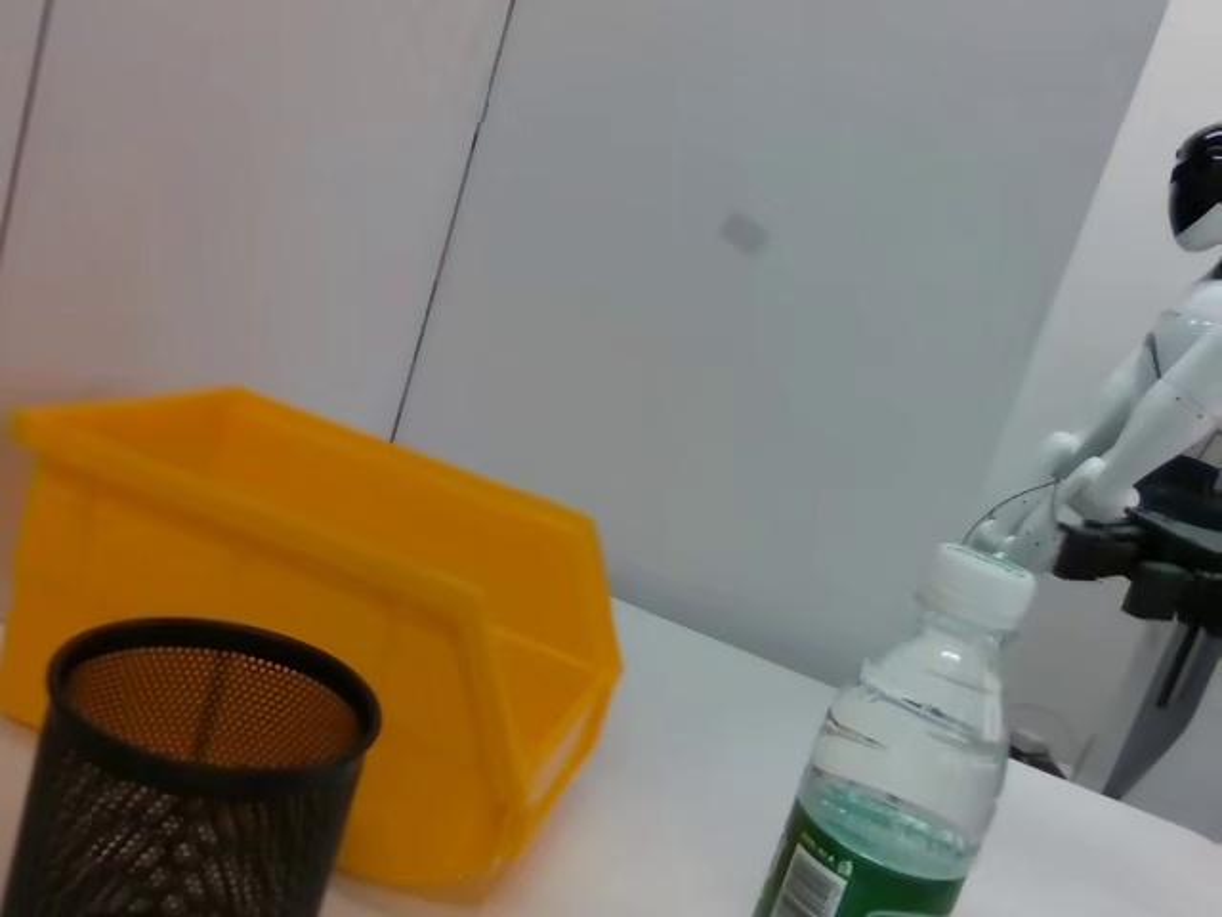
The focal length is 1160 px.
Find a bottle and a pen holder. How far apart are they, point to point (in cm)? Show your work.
Bottle: pixel (900, 767), depth ≈ 35.2 cm
Pen holder: pixel (193, 782), depth ≈ 26.4 cm
Difference across the image ≈ 18.3 cm
Depth difference = 35.2 − 26.4 = 8.8 cm
Straight-line distance = √(difference across the image² + depth difference²) = √(18.3² + 8.8²) = 20.3 cm
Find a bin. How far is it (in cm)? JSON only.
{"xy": [325, 575], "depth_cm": 39.1}
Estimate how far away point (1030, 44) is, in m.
0.718
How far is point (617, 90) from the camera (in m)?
0.780
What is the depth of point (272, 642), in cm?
33.9
